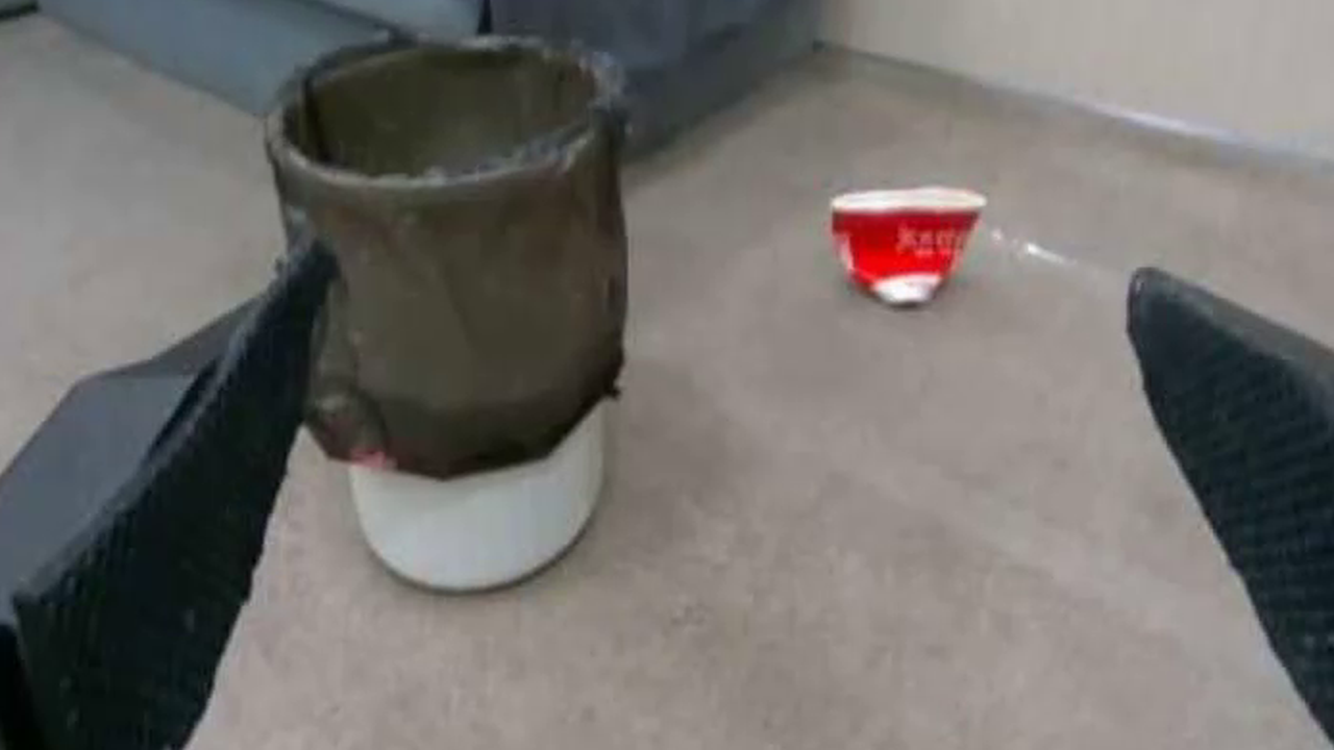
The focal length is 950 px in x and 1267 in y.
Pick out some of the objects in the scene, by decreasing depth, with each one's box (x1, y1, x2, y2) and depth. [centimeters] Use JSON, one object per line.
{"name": "red paper cup", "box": [830, 187, 986, 306], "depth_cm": 100.4}
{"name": "trash can", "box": [265, 38, 627, 588], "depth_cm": 56.3}

